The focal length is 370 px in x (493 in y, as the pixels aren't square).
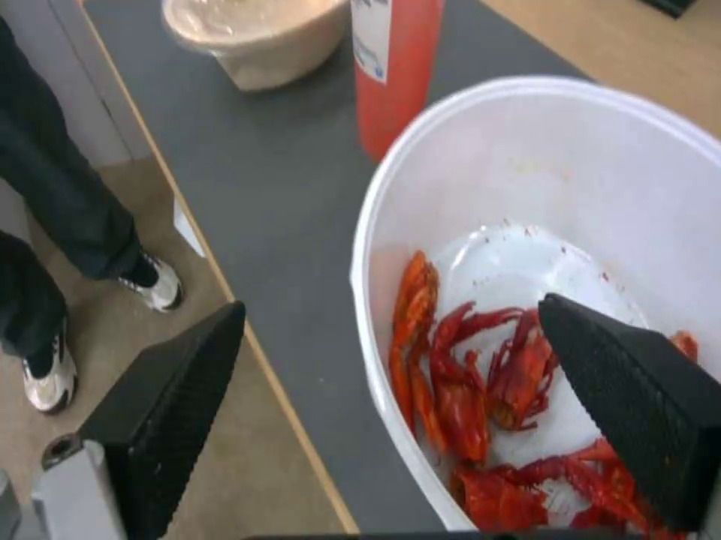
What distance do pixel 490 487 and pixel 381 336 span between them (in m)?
0.09

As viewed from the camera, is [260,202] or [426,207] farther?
[260,202]

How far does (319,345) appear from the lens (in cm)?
26.6

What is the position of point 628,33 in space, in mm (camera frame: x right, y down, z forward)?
(324, -218, 437)

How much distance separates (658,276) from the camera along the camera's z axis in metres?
0.24

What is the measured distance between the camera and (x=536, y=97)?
239 mm

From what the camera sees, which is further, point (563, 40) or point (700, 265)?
point (563, 40)

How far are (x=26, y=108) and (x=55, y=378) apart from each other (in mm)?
596

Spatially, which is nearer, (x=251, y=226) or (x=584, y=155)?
(x=584, y=155)

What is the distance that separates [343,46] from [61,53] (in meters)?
1.26

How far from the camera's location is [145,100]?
38.2 centimetres

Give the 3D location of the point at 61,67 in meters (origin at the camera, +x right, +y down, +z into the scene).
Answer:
(-0.985, -0.510, 1.199)

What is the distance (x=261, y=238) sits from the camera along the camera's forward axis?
30.6 cm

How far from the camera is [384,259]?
220 mm

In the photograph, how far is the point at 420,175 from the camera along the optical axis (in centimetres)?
23.5

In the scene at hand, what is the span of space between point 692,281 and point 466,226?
0.14 meters

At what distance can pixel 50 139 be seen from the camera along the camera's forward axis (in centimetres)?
79.9

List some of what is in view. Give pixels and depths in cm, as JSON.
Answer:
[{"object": "bowl", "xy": [564, 165], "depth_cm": 25.7}, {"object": "shells", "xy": [466, 374], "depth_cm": 22.4}]
